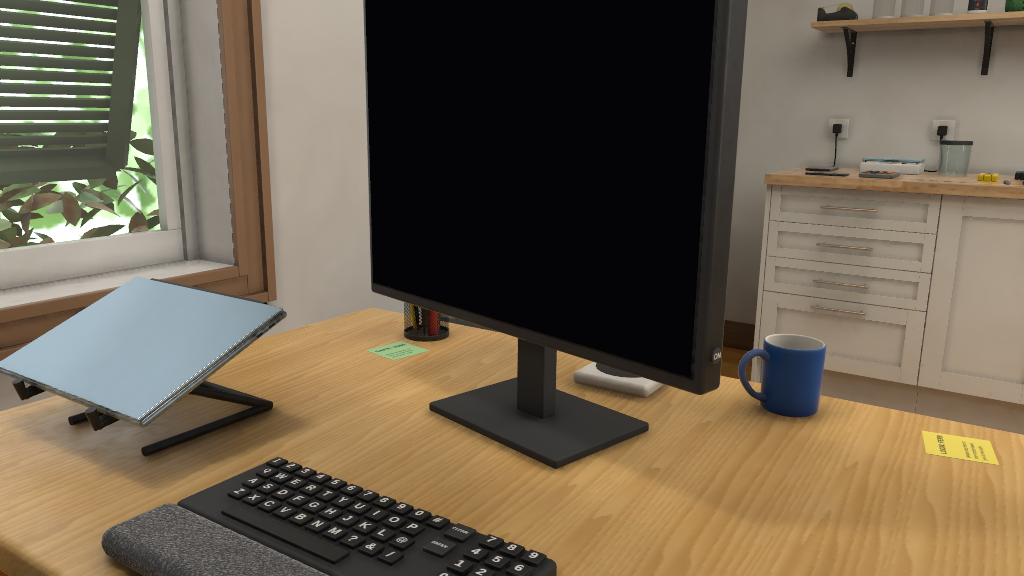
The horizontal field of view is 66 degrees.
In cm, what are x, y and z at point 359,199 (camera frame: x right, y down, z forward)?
(-40.2, -23.3, 206.5)

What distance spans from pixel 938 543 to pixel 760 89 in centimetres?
319.6

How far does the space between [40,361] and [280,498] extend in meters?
0.421

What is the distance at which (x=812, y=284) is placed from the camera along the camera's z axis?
10.142ft

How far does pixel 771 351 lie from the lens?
104.4 cm

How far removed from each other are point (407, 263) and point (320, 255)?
3.158 ft

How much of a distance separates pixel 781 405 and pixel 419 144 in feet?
1.935

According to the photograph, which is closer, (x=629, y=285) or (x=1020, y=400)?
(x=629, y=285)

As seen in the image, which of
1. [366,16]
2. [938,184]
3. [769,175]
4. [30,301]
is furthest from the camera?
[769,175]

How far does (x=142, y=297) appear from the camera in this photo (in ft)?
3.462

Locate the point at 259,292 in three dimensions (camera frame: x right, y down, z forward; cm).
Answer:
(-58.4, 1.0, 181.3)

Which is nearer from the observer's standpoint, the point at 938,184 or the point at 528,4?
the point at 528,4

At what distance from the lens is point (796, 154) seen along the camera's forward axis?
3588mm

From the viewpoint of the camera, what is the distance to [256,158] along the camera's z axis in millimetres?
1763

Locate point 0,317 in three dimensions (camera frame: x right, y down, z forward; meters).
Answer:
(-0.884, 0.051, 1.355)

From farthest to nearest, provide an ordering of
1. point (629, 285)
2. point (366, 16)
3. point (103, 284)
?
point (103, 284) → point (366, 16) → point (629, 285)

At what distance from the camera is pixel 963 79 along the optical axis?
10.428 feet

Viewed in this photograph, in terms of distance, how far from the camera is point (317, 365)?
123.7cm

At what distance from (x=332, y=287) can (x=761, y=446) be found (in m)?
1.331

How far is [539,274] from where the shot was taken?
886 mm

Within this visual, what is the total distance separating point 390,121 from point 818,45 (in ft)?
9.703

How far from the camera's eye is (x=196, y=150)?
1.765 metres

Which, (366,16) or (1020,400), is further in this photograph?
(1020,400)
